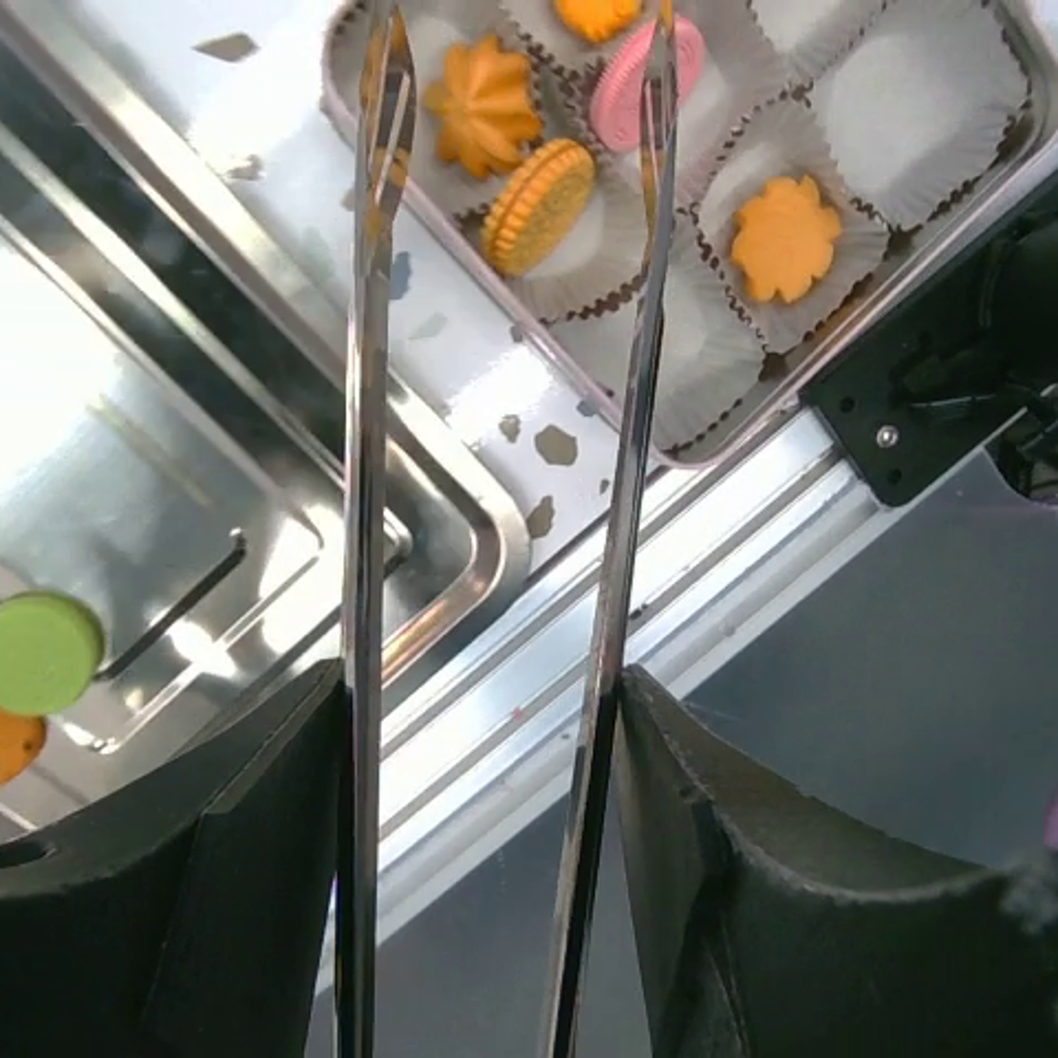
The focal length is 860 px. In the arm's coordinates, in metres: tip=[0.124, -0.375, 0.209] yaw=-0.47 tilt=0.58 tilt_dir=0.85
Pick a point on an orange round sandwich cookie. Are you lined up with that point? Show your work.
Orange round sandwich cookie: pixel (536, 210)
Spot straight below the gripper: (418, 460)
Gap right in the image ≈ 0.037 m
Gap up in the image ≈ 0.087 m
Image right, in the arm's axes = (cos(yaw), sin(yaw)) = (cos(-0.47), sin(-0.47)) = (0.892, -0.453)
Image up, in the arm's axes = (-sin(yaw), cos(yaw)) = (0.453, 0.892)
Move = gap right × image right + gap up × image up = 0.037 × (0.892, -0.453) + 0.087 × (0.453, 0.892) = (0.072, 0.061) m
Target = tip + move = (0.124, -0.375) + (0.072, 0.061) = (0.196, -0.314) m
Distance to move = √(0.072² + 0.061²) = 0.094 m
Lined up (within 0.02 m)? 0.094 ≥ 0.02, so no
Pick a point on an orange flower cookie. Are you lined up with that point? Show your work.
Orange flower cookie: pixel (785, 243)
Spot straight below the gripper: (418, 460)
Gap right in the image ≈ 0.134 m
Gap up in the image ≈ 0.080 m
Image right, in the arm's axes = (cos(yaw), sin(yaw)) = (cos(-0.47), sin(-0.47)) = (0.892, -0.453)
Image up, in the arm's axes = (-sin(yaw), cos(yaw)) = (0.453, 0.892)
Move = gap right × image right + gap up × image up = 0.134 × (0.892, -0.453) + 0.080 × (0.453, 0.892) = (0.156, 0.011) m
Target = tip + move = (0.124, -0.375) + (0.156, 0.011) = (0.280, -0.364) m
Distance to move = √(0.156² + 0.011²) = 0.156 m
Lined up (within 0.02 m)? 0.156 ≥ 0.02, so no
